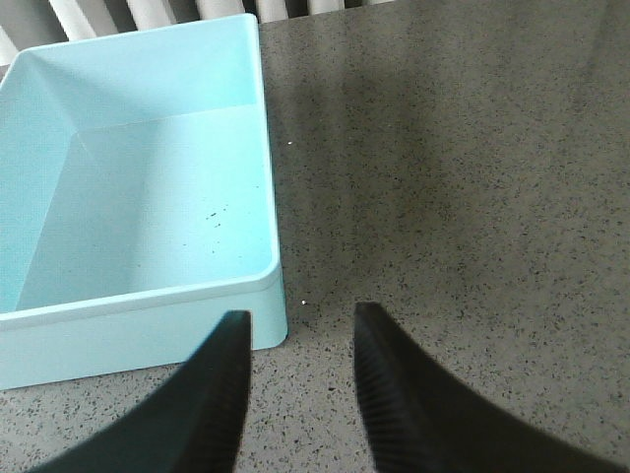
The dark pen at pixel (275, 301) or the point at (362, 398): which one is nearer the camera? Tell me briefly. No dark pen in view, so I can't say.
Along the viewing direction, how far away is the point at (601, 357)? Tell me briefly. About 32.1 centimetres from the camera.
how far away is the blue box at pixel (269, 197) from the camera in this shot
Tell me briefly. I'd estimate 30.5 centimetres.
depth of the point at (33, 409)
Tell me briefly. Depth: 34.0 centimetres.
